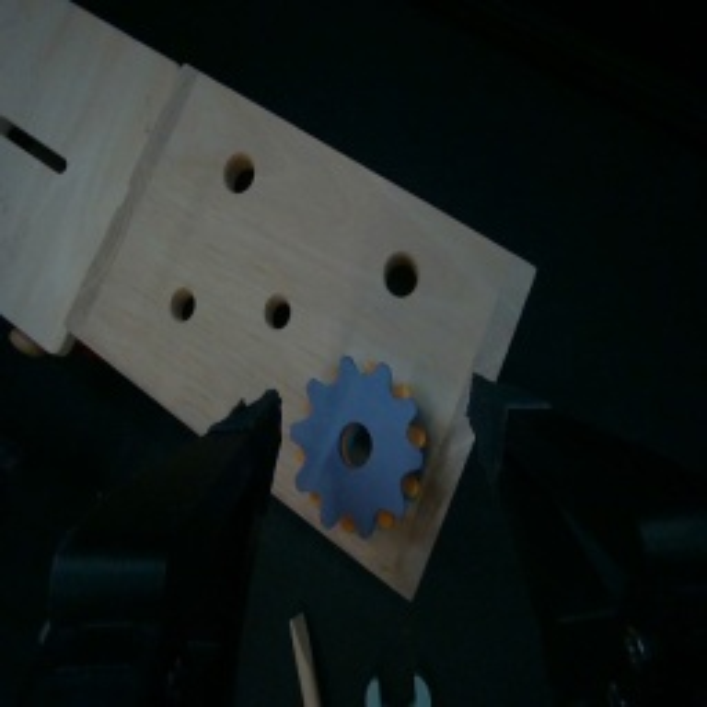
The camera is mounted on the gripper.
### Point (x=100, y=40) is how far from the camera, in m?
0.274 m.

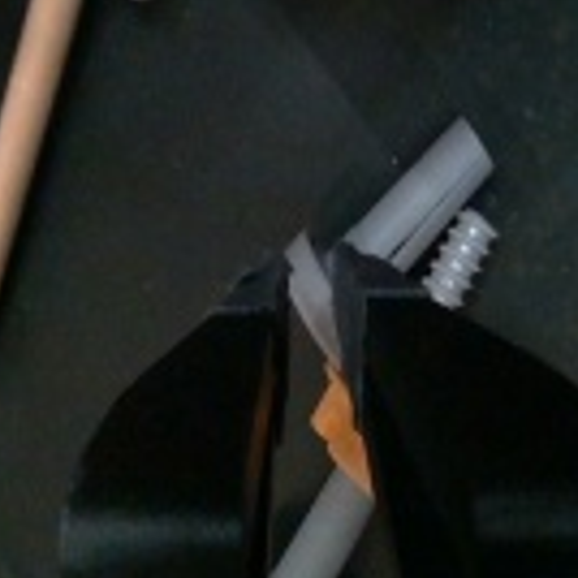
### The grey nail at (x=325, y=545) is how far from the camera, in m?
0.201 m.

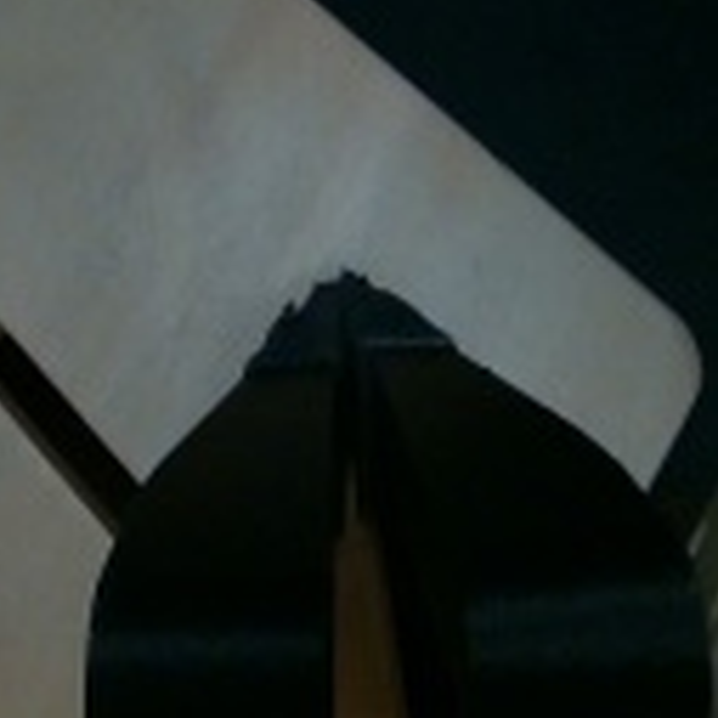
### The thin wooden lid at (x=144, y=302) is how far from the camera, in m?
0.166 m.

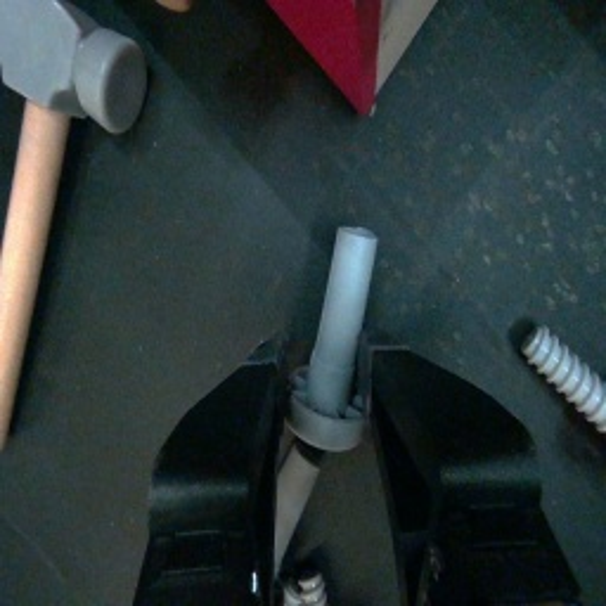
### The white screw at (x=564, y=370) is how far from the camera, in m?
0.136 m.

